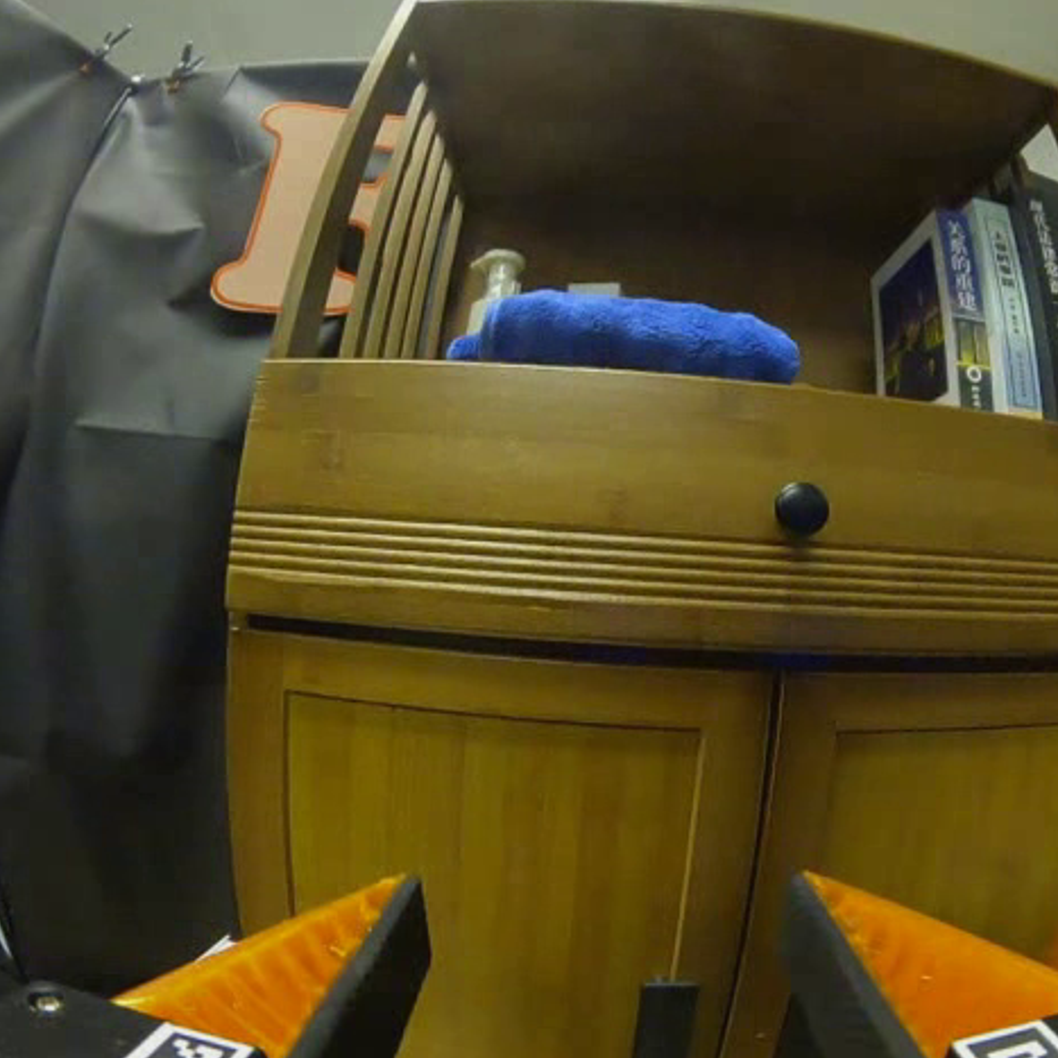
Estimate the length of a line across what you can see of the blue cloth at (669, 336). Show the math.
Real size ≈ 17.4 cm
Endpoints: (485, 323), (795, 346)
Size in the image = √((795 - 485)² + (346 - 323)²) = 311 px
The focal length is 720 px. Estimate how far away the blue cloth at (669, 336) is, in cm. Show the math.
Distance = focal length · real size / size in the image = 720 · 17.4 / 311 = 40.3 cm
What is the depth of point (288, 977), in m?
0.09
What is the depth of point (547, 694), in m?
0.33
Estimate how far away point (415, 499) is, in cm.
32.8
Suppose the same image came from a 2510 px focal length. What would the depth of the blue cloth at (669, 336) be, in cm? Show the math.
Distance = focal length · real size / size in the image = 2510 · 17.4 / 311 = 140.4 cm
